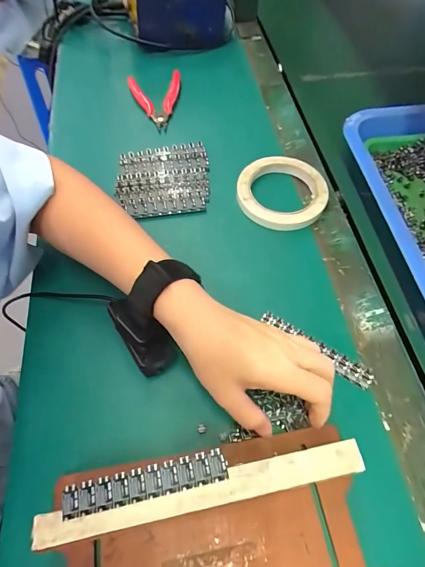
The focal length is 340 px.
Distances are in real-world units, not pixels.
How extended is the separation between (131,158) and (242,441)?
343 millimetres

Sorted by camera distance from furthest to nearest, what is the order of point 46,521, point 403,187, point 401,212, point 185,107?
point 185,107 > point 403,187 > point 401,212 > point 46,521

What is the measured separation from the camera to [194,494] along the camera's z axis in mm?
227

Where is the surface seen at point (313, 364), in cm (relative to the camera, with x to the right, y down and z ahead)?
(7.7, 6.1, 26.0)

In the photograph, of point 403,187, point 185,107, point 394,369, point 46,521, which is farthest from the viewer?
point 185,107

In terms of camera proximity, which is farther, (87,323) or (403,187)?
(403,187)

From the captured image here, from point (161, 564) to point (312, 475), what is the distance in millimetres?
120

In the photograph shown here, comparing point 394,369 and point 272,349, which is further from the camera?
point 394,369

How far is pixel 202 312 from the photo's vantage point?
0.244m

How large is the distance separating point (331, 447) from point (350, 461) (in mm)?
15

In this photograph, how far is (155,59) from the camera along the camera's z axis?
567 millimetres

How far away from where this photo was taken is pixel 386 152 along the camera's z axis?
432 mm

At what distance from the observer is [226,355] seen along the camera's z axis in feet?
0.769

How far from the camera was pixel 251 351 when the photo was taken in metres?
0.236

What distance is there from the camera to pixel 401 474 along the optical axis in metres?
0.267

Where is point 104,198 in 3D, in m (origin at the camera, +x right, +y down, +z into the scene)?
(-0.093, -0.074, 0.297)

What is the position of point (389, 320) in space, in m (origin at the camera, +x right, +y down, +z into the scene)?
(0.171, 0.035, 0.332)

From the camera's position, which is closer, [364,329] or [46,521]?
[46,521]

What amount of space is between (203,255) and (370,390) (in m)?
0.263

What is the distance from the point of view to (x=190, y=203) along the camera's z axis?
38.8cm

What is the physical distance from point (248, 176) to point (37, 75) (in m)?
1.103

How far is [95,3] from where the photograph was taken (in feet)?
1.801

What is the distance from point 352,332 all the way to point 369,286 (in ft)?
0.178
